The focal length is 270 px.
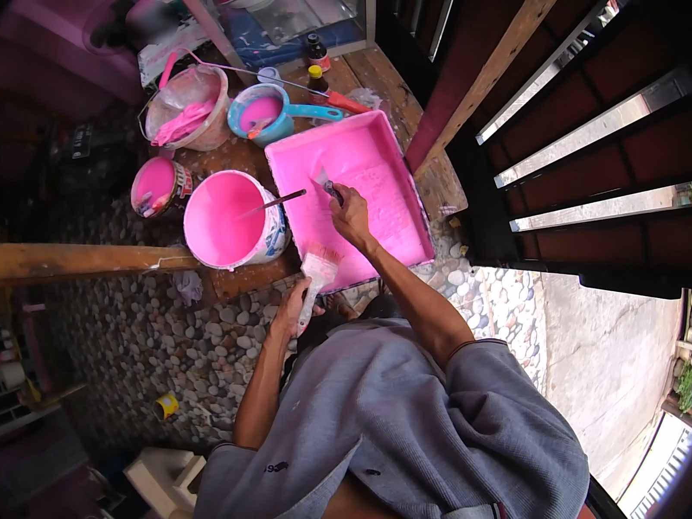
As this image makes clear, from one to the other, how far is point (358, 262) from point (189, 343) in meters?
1.40

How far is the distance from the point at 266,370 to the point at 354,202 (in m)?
0.33

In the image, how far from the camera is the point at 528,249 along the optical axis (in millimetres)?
779

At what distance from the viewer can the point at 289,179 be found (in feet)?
1.90

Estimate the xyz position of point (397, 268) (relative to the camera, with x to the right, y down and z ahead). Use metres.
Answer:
(0.081, 0.014, 0.411)

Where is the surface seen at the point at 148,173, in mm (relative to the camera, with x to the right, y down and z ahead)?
(-481, -219, 497)

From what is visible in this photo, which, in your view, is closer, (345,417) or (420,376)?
(345,417)

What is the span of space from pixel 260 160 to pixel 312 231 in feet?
0.80

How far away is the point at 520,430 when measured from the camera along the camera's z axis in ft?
0.49

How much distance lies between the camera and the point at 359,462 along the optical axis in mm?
194

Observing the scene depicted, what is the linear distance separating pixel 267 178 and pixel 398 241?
35.2 centimetres

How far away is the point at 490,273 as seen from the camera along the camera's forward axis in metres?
1.33

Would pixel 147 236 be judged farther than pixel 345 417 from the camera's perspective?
Yes

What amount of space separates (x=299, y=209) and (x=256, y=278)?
0.655ft

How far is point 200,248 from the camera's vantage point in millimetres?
458

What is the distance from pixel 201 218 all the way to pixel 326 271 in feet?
0.93

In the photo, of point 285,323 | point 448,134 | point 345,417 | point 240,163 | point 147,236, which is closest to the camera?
point 345,417

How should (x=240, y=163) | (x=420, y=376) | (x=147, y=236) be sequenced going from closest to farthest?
(x=420, y=376) < (x=240, y=163) < (x=147, y=236)

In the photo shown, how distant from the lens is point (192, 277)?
578 mm

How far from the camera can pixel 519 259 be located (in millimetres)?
853

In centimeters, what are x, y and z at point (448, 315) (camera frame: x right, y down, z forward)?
(14.8, 7.9, 35.6)

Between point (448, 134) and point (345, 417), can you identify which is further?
point (448, 134)

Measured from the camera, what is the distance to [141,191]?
49.6 centimetres
